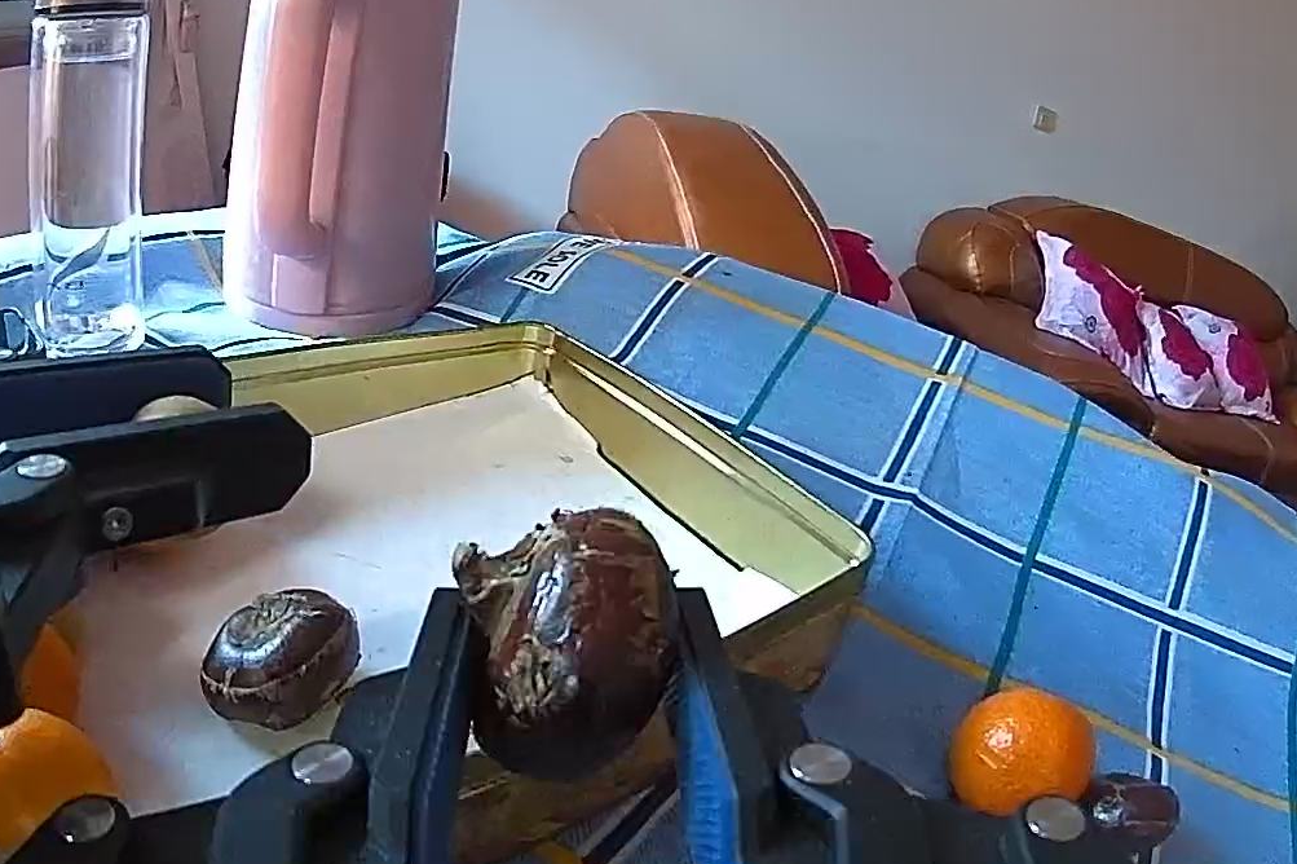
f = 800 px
If I flick the pink jug near (347, 51) sideways toward whichever left-or-right border of the image is closest, does it go left or right? -> left
Want the pink jug near (347, 51) farther from the image centre? Push it from which side, left or right? -> right
Counting pixel rows from the top of the image, which of the pink jug near (347, 51) or the dark brown wrinkled fruit near (569, 611) has the lower row index? -> the pink jug
Were both items moved onto the same ray from the camera without changing their distances, which would be the occluded one, the pink jug near (347, 51) or the dark brown wrinkled fruit near (569, 611)? -> the pink jug
